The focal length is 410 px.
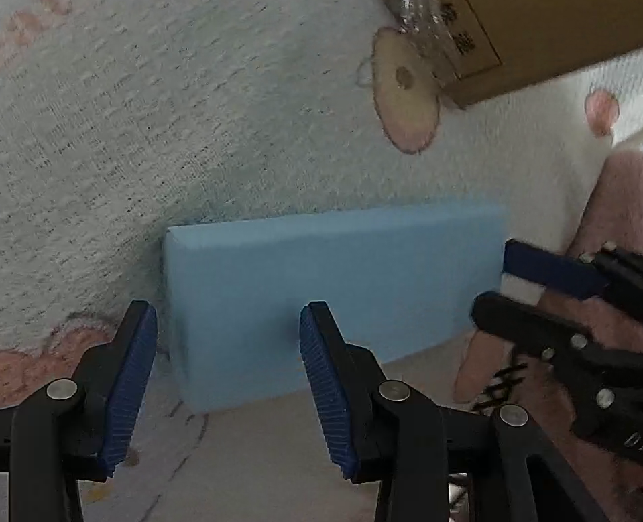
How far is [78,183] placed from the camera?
124 mm

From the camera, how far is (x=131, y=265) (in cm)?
13.7

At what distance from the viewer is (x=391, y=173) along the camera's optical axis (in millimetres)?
201

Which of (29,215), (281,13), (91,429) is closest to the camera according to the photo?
(91,429)

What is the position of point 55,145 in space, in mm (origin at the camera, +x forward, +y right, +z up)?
(118, -92, 39)

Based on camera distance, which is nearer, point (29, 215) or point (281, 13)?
point (29, 215)

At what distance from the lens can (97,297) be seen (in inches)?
5.16

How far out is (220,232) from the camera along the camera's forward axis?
0.409ft

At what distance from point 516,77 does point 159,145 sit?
171mm

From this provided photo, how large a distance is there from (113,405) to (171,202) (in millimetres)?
90

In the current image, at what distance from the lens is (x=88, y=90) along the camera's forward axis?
12.3 cm

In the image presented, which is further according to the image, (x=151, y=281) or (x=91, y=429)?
(x=151, y=281)

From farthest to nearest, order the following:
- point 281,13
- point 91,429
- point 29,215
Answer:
point 281,13 → point 29,215 → point 91,429

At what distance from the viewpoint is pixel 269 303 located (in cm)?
13.3

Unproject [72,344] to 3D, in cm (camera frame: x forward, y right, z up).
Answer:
(12.6, -8.7, -3.3)

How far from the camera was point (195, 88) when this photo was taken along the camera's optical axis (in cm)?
14.5

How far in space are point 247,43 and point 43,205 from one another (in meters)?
0.107

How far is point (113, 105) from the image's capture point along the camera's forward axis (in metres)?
0.129

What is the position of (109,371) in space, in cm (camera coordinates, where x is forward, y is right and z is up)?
(7.8, -4.4, -2.5)

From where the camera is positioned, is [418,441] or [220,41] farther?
[220,41]

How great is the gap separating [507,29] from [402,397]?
17.1cm

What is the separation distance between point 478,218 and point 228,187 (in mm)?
117

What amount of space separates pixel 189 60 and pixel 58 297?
0.343 feet
